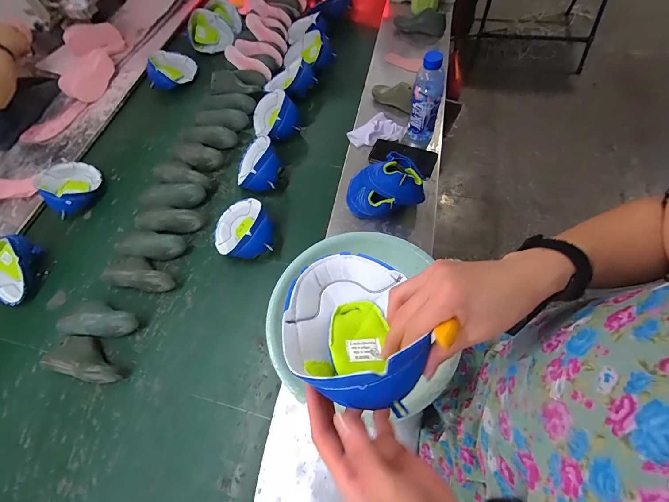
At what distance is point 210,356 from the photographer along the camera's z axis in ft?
2.09

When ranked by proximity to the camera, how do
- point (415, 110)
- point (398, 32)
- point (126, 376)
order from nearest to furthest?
1. point (126, 376)
2. point (415, 110)
3. point (398, 32)

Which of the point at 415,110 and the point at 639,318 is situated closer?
the point at 639,318

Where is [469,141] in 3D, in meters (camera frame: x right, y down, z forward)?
(0.741, -0.599, 1.737)

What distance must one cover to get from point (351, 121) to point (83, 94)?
84.6 centimetres

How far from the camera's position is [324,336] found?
32.9cm

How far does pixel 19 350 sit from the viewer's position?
67.3cm

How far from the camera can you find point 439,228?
1.52 metres

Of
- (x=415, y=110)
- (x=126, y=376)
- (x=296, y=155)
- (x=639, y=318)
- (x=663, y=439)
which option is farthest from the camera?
(x=296, y=155)

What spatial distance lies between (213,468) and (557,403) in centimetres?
56.3

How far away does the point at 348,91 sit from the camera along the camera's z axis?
0.98 m

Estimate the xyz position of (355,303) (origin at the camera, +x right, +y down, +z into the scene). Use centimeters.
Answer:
(2.3, 5.8, 35.1)

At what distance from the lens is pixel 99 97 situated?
39.75 inches

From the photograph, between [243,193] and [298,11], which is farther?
[298,11]

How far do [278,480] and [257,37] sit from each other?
127.1 cm

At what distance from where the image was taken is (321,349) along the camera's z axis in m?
0.32

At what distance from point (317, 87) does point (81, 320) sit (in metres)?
0.85

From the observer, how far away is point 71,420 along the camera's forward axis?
60.6 centimetres

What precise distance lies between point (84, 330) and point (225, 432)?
372mm

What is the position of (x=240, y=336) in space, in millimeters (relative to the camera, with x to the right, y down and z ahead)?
(-195, 176, 652)

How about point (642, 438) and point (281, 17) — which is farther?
point (281, 17)

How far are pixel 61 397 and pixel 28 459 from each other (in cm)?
10.5

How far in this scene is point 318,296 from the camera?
0.36 metres
